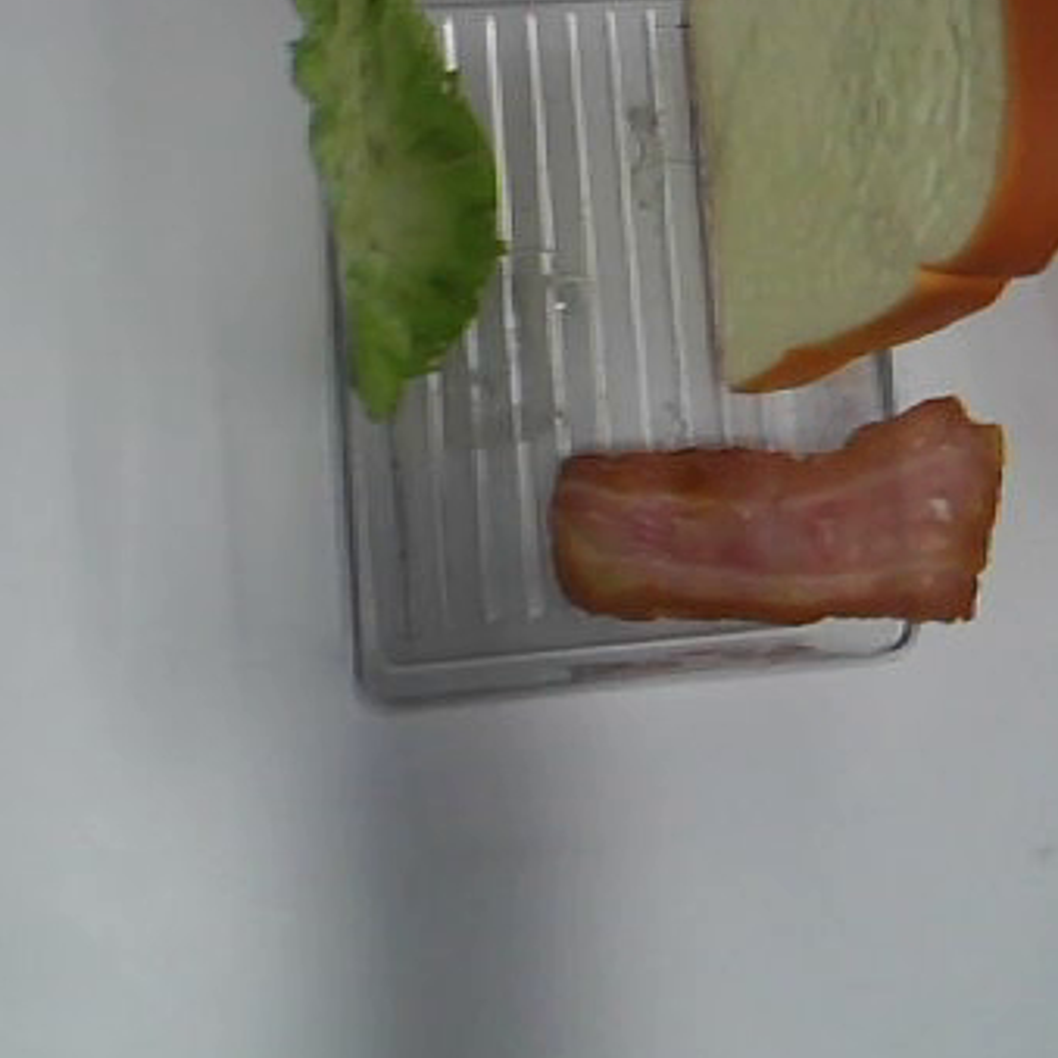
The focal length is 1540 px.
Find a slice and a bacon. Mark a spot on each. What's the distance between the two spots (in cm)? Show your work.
Slice: at (894, 70), depth ≈ 31.9 cm
Bacon: at (875, 525), depth ≈ 36.7 cm
Difference across the image ≈ 9.7 cm
Depth difference = 36.7 − 31.9 = 4.8 cm
Total distance = √(difference across the image² + depth difference²) = √(9.7² + 4.8²) = 10.8 cm
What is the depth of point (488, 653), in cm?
39.4
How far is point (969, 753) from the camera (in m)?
0.408
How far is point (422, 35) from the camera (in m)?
0.394
